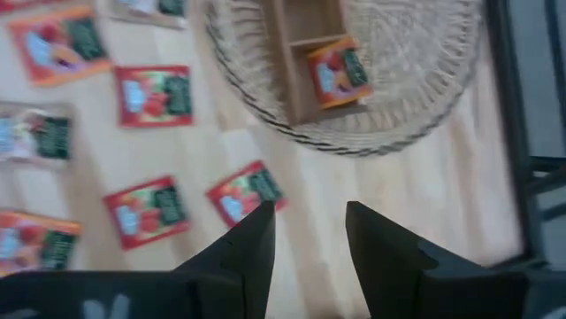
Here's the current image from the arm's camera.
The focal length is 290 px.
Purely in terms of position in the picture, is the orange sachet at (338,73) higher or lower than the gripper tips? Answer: In the picture, the orange sachet at (338,73) appears higher than the gripper tips.
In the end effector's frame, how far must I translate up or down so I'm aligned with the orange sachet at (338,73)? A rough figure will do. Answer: Go 4 centimetres up.
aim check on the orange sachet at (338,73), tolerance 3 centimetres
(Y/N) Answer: N
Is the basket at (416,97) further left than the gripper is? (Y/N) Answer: N
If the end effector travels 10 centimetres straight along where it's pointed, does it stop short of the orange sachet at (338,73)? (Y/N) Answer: Y
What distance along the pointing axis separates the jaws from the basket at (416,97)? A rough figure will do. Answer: Close to 29 centimetres.
